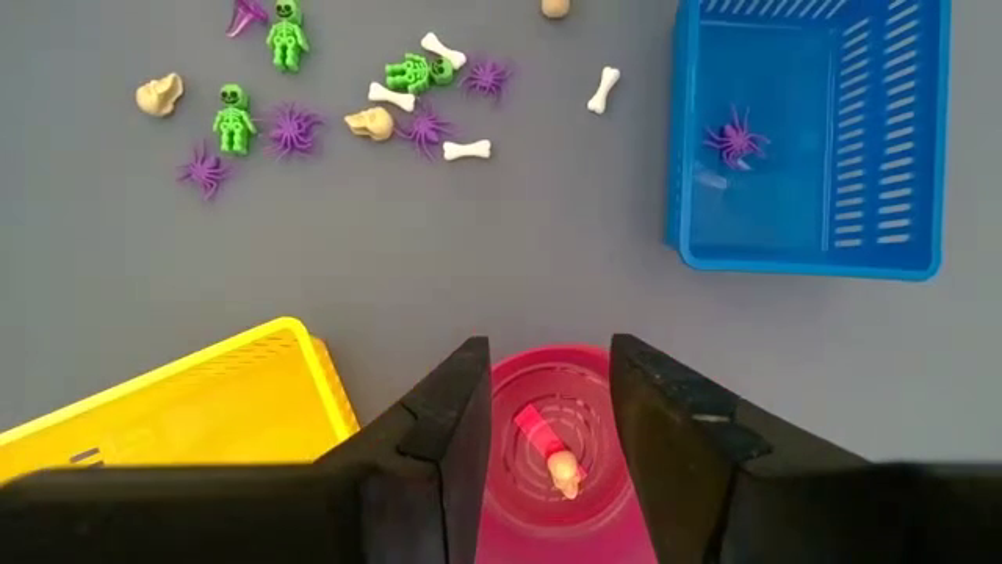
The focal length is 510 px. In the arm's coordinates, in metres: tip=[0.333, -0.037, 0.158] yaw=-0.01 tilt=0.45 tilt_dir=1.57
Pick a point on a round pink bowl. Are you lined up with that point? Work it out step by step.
Round pink bowl: at (540, 527)
Where the gripper would land: (519, 342)
Offset right in the picture ≈ 0.012 m
Offset up in the picture ≈ -0.095 m
Picture right, in the arm's axes = (cos(yaw), sin(yaw)) = (cos(-0.01), sin(-0.01)) = (1.000, -0.010)
Picture up, in the arm's axes = (-sin(yaw), cos(yaw)) = (0.010, 1.000)
Move = offset right × picture right + offset up × picture up = 0.012 × (1.000, -0.010) + (-0.095) × (0.010, 1.000) = (0.011, -0.095) m
Goal = tip + move = (0.333, -0.037) + (0.011, -0.095) = (0.344, -0.132) m
Length of the move = √(0.011² + (-0.095)²) = 0.096 m
Lined up (within 0.02 m)? 0.096 ≥ 0.02, so no
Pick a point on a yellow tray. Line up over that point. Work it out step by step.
Yellow tray: at (245, 401)
Where the gripper would land: (519, 342)
Offset right in the picture ≈ -0.144 m
Offset up in the picture ≈ -0.032 m
Picture right, in the arm's axes = (cos(yaw), sin(yaw)) = (cos(-0.01), sin(-0.01)) = (1.000, -0.010)
Picture up, in the arm's axes = (-sin(yaw), cos(yaw)) = (0.010, 1.000)
Move = offset right × picture right + offset up × picture up = -0.144 × (1.000, -0.010) + (-0.032) × (0.010, 1.000) = (-0.144, -0.031) m
Goal = tip + move = (0.333, -0.037) + (-0.144, -0.031) = (0.189, -0.068) m
Length of the move = √((-0.144)² + (-0.031)²) = 0.147 m
Lined up already (within 0.02 m)? 0.147 ≥ 0.02, so no
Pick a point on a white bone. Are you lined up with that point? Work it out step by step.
White bone: at (611, 72)
Where the gripper would land: (519, 342)
Offset right in the picture ≈ 0.048 m
Offset up in the picture ≈ 0.141 m
Picture right, in the arm's axes = (cos(yaw), sin(yaw)) = (cos(-0.01), sin(-0.01)) = (1.000, -0.010)
Picture up, in the arm's axes = (-sin(yaw), cos(yaw)) = (0.010, 1.000)
Move = offset right × picture right + offset up × picture up = 0.048 × (1.000, -0.010) + 0.141 × (0.010, 1.000) = (0.049, 0.141) m
Goal = tip + move = (0.333, -0.037) + (0.049, 0.141) = (0.382, 0.104) m
Length of the move = √(0.049² + 0.141²) = 0.149 m
Lined up (within 0.02 m)? 0.149 ≥ 0.02, so no
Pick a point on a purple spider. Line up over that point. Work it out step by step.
Purple spider: at (204, 171)
Where the gripper would land: (519, 342)
Offset right in the picture ≈ -0.166 m
Offset up in the picture ≈ 0.087 m
Picture right, in the arm's axes = (cos(yaw), sin(yaw)) = (cos(-0.01), sin(-0.01)) = (1.000, -0.010)
Picture up, in the arm's axes = (-sin(yaw), cos(yaw)) = (0.010, 1.000)
Move = offset right × picture right + offset up × picture up = -0.166 × (1.000, -0.010) + 0.087 × (0.010, 1.000) = (-0.165, 0.089) m
Goal = tip + move = (0.333, -0.037) + (-0.165, 0.089) = (0.168, 0.052) m
Length of the move = √((-0.165)² + 0.089²) = 0.187 m
Lined up already (within 0.02 m)? 0.187 ≥ 0.02, so no
